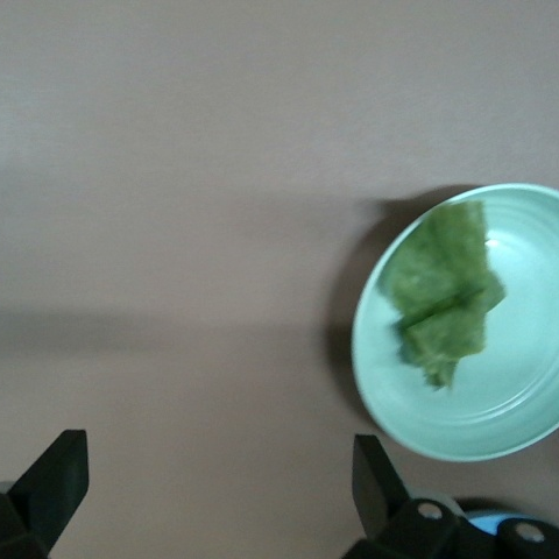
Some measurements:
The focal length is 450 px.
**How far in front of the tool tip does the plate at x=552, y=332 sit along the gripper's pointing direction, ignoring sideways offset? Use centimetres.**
About 17 centimeters along the axis.

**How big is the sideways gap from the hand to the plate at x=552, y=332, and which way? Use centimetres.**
Something like 23 centimeters right.

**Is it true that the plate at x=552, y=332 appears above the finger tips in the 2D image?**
Yes.

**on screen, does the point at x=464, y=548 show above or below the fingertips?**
The point at x=464, y=548 appears below the fingertips in the photo.

